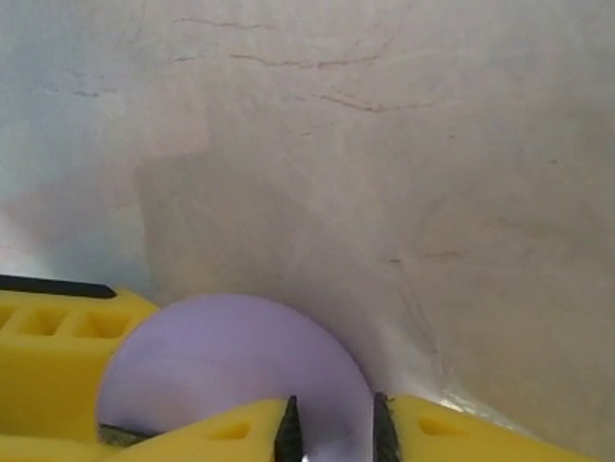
The camera is separated from the surface at (x=551, y=111) by 2.7 inches.
The Euclidean distance from the surface at (x=419, y=445) to the surface at (x=380, y=191) measures 1.4 inches.
The z-distance from the camera to the surface at (x=380, y=191) is 3.5 inches.
